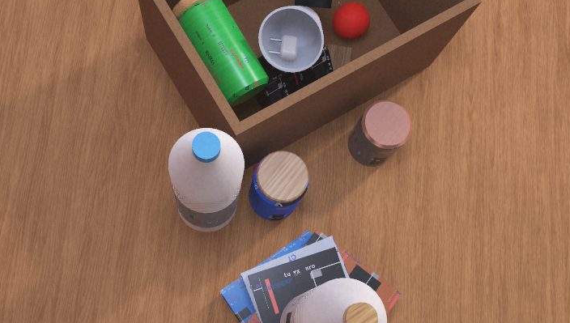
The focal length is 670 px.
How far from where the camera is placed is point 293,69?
0.908m

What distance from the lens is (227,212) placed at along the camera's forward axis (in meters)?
0.895

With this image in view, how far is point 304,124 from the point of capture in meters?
0.962

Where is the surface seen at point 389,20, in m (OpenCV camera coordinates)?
(0.175, -0.235, 1.111)

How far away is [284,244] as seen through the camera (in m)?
0.999

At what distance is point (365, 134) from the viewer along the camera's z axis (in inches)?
37.16

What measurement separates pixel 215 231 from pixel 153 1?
0.346 m

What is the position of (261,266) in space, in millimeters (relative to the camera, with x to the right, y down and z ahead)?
(-33, 147, 926)

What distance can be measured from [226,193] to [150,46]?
387 mm

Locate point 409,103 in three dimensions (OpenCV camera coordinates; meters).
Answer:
(0.202, -0.095, 1.080)

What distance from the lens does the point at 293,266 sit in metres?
0.922

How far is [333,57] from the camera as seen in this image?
3.463 ft

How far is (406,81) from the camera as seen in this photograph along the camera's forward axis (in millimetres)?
1089

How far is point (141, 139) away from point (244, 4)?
0.278 meters

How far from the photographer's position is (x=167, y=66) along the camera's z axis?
101.5 centimetres

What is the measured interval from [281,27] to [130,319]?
47.0cm
